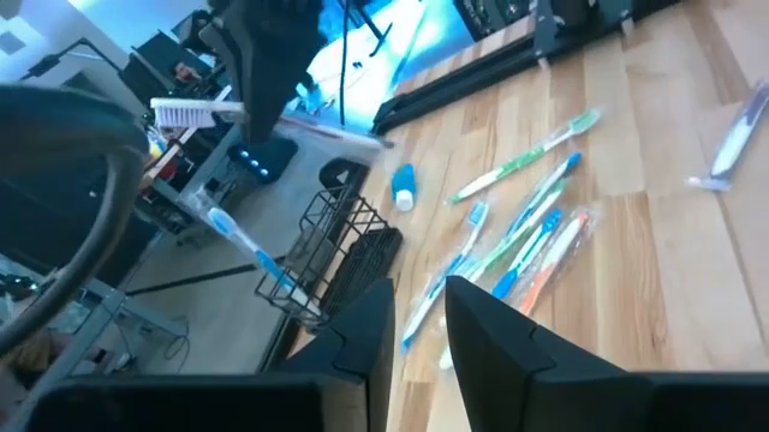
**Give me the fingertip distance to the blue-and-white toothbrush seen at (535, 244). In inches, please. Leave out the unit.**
11.1

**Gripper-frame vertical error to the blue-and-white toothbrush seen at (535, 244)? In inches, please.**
3.5 down

